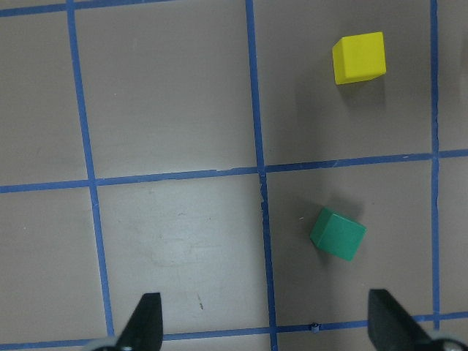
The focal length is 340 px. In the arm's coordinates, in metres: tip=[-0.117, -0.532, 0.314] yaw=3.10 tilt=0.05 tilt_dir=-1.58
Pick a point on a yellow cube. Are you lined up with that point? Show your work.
Yellow cube: pixel (358, 54)
Going straight down, the gripper lands at: (247, 202)
Gap right in the image ≈ 0.138 m
Gap up in the image ≈ 0.186 m
Image right, in the arm's axes = (cos(yaw), sin(yaw)) = (cos(3.10), sin(3.10)) = (-0.999, 0.042)
Image up, in the arm's axes = (-sin(yaw), cos(yaw)) = (-0.042, -0.999)
Move = gap right * image right + gap up * image up = 0.138 * (-0.999, 0.042) + 0.186 * (-0.042, -0.999) = (-0.146, -0.180) m
Goal = tip + move = (-0.117, -0.532) + (-0.146, -0.180) = (-0.263, -0.712) m
Distance to move = sqrt((-0.146)^2 + (-0.180)^2) = 0.232 m
Lined up (within 0.02 m)? 0.232 >= 0.02, so no
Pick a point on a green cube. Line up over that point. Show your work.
Green cube: pixel (338, 235)
Going straight down, the gripper lands at: (247, 202)
Gap right in the image ≈ 0.116 m
Gap up in the image ≈ -0.039 m
Image right, in the arm's axes = (cos(yaw), sin(yaw)) = (cos(3.10), sin(3.10)) = (-0.999, 0.042)
Image up, in the arm's axes = (-sin(yaw), cos(yaw)) = (-0.042, -0.999)
Move = gap right * image right + gap up * image up = 0.116 * (-0.999, 0.042) + (-0.039) * (-0.042, -0.999) = (-0.114, 0.044) m
Goal = tip + move = (-0.117, -0.532) + (-0.114, 0.044) = (-0.231, -0.488) m
Distance to move = sqrt((-0.114)^2 + 0.044^2) = 0.122 m
Lined up already (within 0.02 m)? 0.122 >= 0.02, so no
